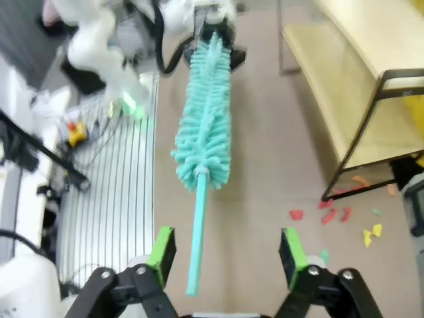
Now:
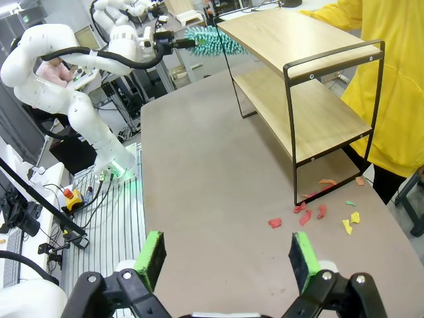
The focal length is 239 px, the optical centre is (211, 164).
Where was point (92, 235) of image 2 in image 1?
[94, 177]
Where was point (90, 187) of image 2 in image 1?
[97, 122]
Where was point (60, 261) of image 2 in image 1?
[59, 201]
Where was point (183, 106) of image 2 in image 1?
hidden
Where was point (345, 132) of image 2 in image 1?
[399, 144]
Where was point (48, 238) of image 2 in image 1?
[47, 180]
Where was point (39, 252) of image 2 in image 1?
[37, 193]
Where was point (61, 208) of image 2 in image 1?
[64, 143]
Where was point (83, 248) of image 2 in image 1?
[84, 191]
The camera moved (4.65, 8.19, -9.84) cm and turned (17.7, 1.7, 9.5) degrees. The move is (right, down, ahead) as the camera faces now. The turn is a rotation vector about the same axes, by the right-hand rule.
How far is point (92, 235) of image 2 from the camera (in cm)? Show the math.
Match in image 1: (94, 177)
Lens distortion: too large to triangulate
Depth ≈ 86.8 cm
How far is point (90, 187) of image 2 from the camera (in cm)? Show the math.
Match in image 1: (97, 122)
Lens distortion: too large to triangulate
Depth ≈ 104.6 cm
